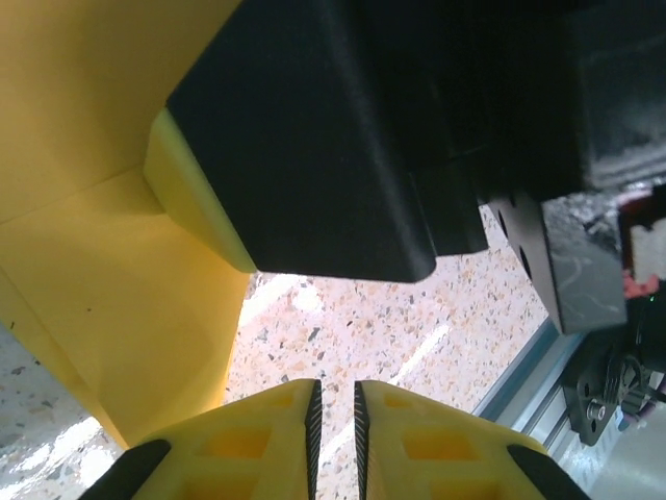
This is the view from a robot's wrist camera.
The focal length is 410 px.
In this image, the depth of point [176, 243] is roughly 112 mm.
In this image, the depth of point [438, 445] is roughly 69 mm.
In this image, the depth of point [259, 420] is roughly 69 mm.
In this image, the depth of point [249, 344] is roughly 128 mm.
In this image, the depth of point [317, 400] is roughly 83 mm.
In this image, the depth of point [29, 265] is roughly 93 mm.
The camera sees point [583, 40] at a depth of 38 mm.
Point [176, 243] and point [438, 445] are 83 mm apart.
